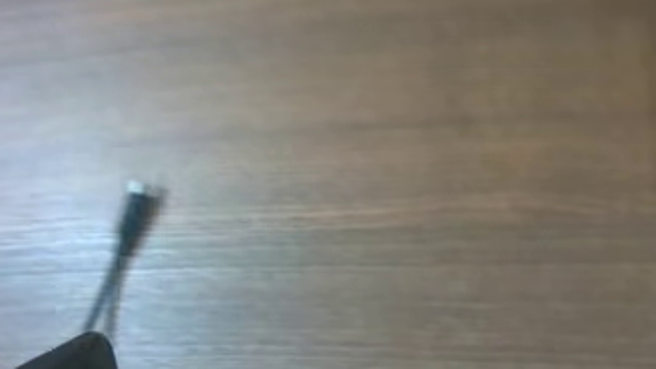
> Quick one: depth of the spot at pixel [158, 198] in centimetres?
37.8 centimetres
> Quick one: depth of the spot at pixel [603, 310] in centimetres?
29.8 centimetres
> Quick one: depth of the spot at pixel [527, 328] in centimetres?
30.7 centimetres
> Quick one: depth of the spot at pixel [579, 24] in centimetres?
32.7 centimetres
> Quick one: depth of the spot at pixel [10, 190] in centimetres?
40.6 centimetres
